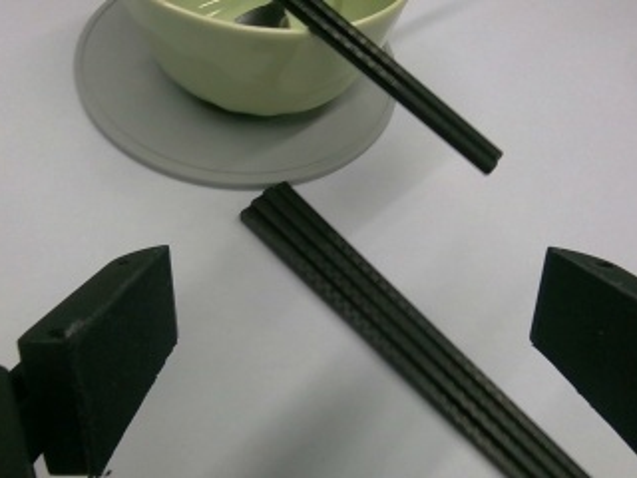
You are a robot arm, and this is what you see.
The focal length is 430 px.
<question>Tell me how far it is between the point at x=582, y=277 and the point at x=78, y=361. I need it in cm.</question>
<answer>Somewhere around 8.7 centimeters.</answer>
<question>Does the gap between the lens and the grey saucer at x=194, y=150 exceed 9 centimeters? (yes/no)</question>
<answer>Yes.</answer>
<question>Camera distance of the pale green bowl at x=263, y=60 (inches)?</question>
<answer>Estimated at 5.7 inches.</answer>
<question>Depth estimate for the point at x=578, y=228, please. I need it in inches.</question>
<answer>Roughly 7.9 inches.</answer>
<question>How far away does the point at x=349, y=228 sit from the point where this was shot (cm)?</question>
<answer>18.3 centimeters from the camera.</answer>
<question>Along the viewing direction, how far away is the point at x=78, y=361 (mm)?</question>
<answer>About 60 millimeters.</answer>
